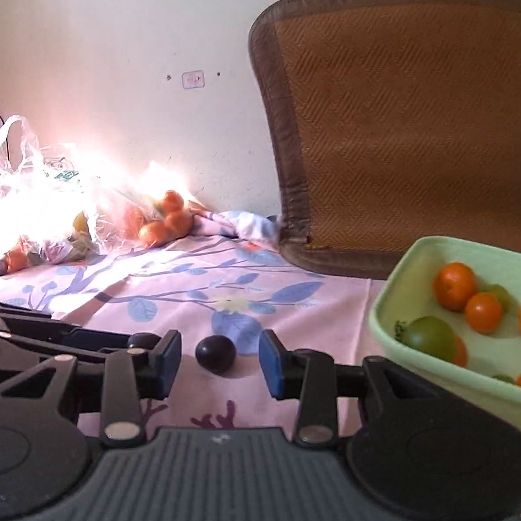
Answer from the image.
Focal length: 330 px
Please tell me the depth of the pink sheet seen at 205,286 as seen from the camera. Give it in mm. Tell me briefly. Approximately 310 mm.
Width across the dark round fruit seen at 215,351, please. Give it in mm. Tell me briefly. I'd put it at 26 mm.
How much distance separates the camera from the dark round fruit seen at 215,351 (mm)? Tell me briefly. Looks like 199 mm.
